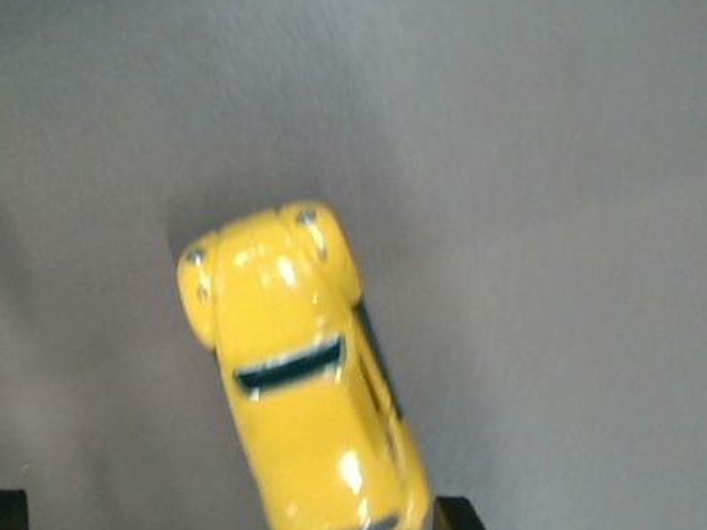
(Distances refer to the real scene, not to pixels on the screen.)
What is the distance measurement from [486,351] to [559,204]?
0.155ft

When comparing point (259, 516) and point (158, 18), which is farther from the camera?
point (259, 516)

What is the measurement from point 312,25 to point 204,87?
1.35 inches

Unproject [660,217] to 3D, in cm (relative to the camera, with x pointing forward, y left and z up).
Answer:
(20.5, -8.6, 1.3)

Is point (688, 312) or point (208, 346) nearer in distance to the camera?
point (208, 346)

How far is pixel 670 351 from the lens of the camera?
21.2 centimetres

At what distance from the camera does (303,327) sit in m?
0.177

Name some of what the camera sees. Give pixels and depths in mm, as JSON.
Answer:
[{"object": "car", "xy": [302, 383], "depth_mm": 175}]

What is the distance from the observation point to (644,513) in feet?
0.721

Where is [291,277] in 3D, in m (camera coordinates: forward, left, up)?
(0.177, 0.016, -0.003)

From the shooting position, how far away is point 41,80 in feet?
0.609

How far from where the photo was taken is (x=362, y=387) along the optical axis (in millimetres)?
177

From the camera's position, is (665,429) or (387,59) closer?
(387,59)

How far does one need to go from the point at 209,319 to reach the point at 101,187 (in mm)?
52

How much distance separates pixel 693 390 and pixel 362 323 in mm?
100

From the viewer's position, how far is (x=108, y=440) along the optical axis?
0.669 ft

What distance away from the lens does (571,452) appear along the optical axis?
0.215 meters

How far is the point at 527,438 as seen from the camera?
0.214m
